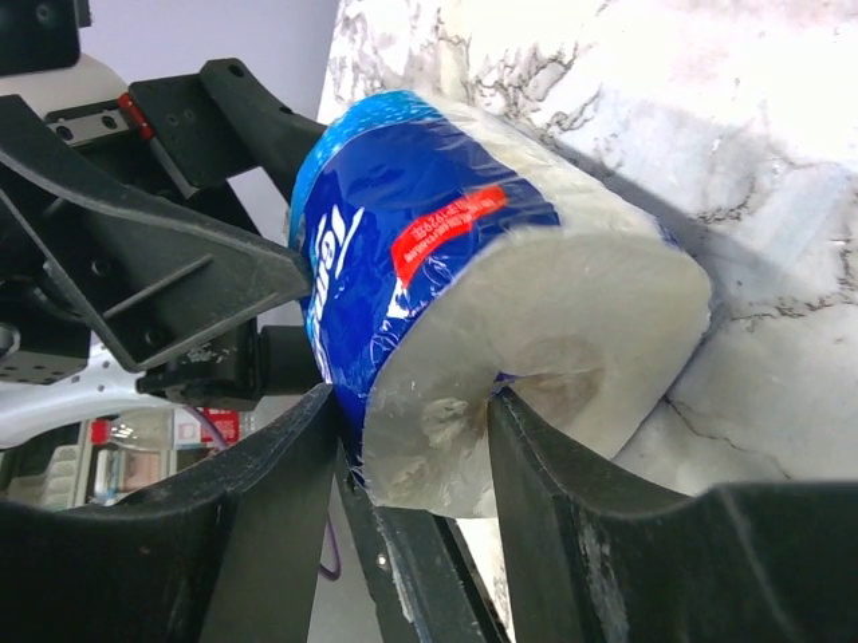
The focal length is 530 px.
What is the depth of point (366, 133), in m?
0.163
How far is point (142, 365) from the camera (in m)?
0.190
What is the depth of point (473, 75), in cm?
28.1
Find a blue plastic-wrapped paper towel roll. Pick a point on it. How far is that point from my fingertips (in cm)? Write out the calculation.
Where the fingertips would meet: pixel (411, 394), depth ≈ 14.9 cm
Blue plastic-wrapped paper towel roll: pixel (477, 267), depth ≈ 11.1 cm
Ahead = object depth - fingertip depth = 11.1 - 14.9 = -3.8 cm
Right of the fingertips ≈ 1.6 cm
Down from the fingertips ≈ -3.2 cm
Distance = √(ahead² + right² + down²) = √((-3.8)² + 1.6² + (-3.2)²) = 5.2 cm
